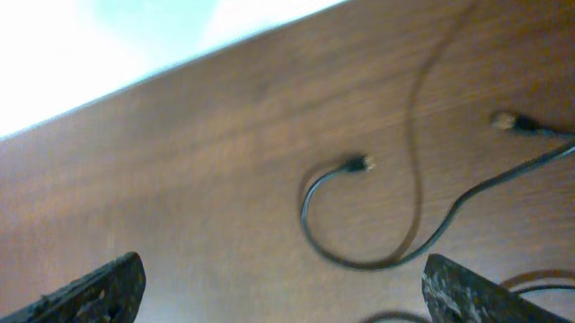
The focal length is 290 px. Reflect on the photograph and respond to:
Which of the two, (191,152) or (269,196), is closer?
(269,196)

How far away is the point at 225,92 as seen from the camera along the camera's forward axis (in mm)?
352

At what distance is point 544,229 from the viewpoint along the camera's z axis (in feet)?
0.833

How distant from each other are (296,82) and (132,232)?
276 millimetres

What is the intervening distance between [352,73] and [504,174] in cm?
17.4

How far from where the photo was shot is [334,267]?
29.8 cm

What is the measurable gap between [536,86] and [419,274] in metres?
0.205

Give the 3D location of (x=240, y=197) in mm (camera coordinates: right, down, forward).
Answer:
(-51, 42, 333)

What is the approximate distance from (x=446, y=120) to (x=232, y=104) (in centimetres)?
23.2

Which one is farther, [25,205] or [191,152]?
[25,205]

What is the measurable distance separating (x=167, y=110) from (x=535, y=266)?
419 mm

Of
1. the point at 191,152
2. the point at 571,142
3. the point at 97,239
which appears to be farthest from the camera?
the point at 97,239

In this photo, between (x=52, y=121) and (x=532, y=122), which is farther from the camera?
(x=52, y=121)

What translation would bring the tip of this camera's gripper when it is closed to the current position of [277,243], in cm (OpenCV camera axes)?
(-0.8, 5.5, 22.2)

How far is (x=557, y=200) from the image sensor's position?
0.832ft

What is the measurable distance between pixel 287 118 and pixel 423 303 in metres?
0.229

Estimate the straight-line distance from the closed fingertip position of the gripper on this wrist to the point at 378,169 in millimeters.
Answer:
224

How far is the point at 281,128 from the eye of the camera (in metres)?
0.328

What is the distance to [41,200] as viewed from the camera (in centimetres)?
41.6

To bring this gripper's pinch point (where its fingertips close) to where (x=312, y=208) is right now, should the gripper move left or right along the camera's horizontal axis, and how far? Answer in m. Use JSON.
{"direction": "right", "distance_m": 0.029}

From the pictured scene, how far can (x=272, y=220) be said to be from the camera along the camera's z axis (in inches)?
12.61

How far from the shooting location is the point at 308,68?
0.326 m

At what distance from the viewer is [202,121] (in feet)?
1.168

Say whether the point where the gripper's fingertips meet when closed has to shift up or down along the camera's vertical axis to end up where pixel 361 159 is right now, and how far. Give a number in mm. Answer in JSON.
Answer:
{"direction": "up", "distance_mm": 36}

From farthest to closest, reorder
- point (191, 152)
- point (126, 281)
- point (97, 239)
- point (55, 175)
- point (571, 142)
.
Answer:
point (55, 175)
point (97, 239)
point (191, 152)
point (571, 142)
point (126, 281)

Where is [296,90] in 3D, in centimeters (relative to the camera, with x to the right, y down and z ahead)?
(1.4, -7.9, 32.8)

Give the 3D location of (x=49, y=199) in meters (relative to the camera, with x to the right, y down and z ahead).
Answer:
(-0.335, 0.056, 0.412)
